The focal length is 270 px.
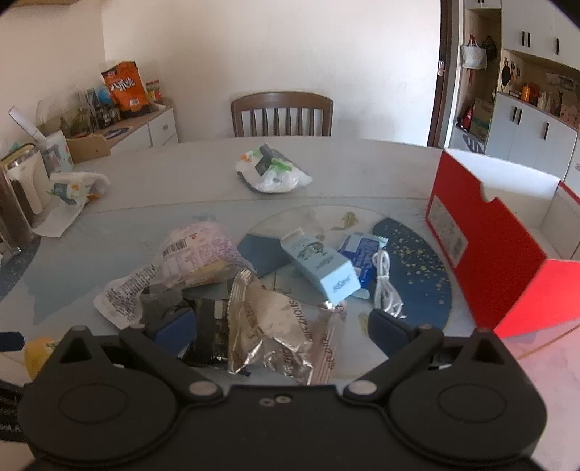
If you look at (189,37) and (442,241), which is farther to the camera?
(189,37)

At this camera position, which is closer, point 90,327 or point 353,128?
point 90,327

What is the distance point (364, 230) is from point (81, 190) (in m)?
0.46

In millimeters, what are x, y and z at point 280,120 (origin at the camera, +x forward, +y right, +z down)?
(1165, -18, -596)

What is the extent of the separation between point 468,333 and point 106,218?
20.02 inches

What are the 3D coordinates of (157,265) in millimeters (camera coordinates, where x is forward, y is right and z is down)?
(247, -125, 17)

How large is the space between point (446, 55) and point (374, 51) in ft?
7.09

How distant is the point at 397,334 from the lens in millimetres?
96

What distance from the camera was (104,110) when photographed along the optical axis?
0.82 meters

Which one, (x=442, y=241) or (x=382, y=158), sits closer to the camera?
(x=442, y=241)

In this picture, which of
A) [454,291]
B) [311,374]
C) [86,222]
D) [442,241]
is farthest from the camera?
[86,222]

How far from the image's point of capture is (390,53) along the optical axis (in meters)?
0.94

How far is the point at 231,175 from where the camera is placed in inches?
18.00

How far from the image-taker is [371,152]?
542mm

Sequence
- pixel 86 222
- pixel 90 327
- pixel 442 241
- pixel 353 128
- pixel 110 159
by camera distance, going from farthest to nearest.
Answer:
pixel 353 128 > pixel 110 159 > pixel 86 222 > pixel 442 241 > pixel 90 327

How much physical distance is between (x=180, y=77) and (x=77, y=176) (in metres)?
0.94

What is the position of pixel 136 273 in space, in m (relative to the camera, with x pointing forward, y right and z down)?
(0.260, -0.158, 0.028)

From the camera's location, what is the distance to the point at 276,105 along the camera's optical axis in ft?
3.56

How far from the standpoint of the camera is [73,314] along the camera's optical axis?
0.22 m

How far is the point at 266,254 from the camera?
299 millimetres

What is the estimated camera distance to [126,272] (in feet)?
0.91

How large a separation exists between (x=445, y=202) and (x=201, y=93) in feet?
3.86

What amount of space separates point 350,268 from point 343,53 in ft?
3.86
